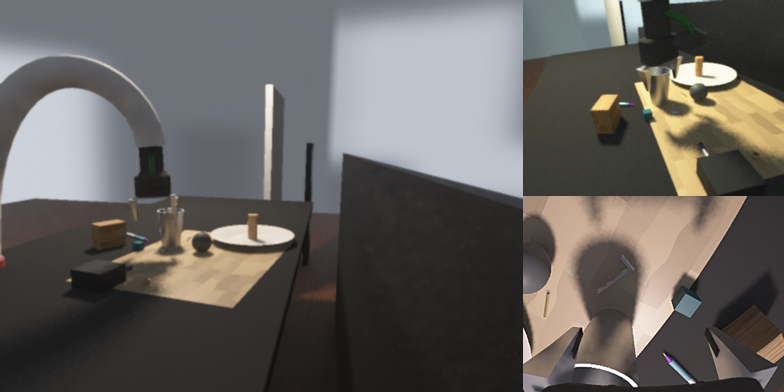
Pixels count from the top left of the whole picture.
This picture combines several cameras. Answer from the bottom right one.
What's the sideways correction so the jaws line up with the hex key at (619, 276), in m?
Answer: 0.024 left
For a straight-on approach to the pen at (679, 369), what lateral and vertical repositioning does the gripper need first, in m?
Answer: 0.059 right, then 0.134 down
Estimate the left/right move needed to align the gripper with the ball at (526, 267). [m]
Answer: 0.110 left
